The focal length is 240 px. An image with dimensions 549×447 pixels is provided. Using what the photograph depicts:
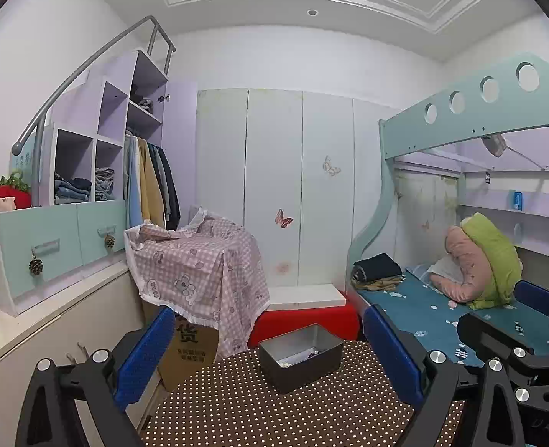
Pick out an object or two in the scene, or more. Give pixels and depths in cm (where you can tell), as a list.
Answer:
- brown polka-dot table [254,425]: 26.7 cm
- counter [22,325]
- red bench [304,322]
- grey metal box [300,357]
- pink checked cloth [196,268]: 89.7 cm

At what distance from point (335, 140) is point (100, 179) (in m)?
1.54

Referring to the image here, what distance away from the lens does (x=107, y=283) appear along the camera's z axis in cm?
72.2

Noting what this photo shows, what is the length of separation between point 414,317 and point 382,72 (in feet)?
6.37

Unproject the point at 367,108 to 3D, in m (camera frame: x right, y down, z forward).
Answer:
(0.735, -0.928, 1.636)

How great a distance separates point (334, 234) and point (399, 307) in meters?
0.73

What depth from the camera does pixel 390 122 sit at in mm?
1491

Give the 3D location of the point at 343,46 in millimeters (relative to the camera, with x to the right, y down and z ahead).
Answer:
(596, -1551, 1579)

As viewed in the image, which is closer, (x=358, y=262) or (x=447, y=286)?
(x=447, y=286)

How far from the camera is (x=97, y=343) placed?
57.7 centimetres

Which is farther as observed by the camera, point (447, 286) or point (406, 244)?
point (406, 244)

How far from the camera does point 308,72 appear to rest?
159.1cm

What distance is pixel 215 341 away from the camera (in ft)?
3.19

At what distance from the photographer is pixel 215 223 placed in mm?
1483

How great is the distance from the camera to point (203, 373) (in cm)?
38.9

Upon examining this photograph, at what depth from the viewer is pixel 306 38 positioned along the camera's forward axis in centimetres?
155.7

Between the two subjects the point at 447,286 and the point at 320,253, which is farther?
the point at 320,253

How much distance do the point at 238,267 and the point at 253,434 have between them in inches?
33.66
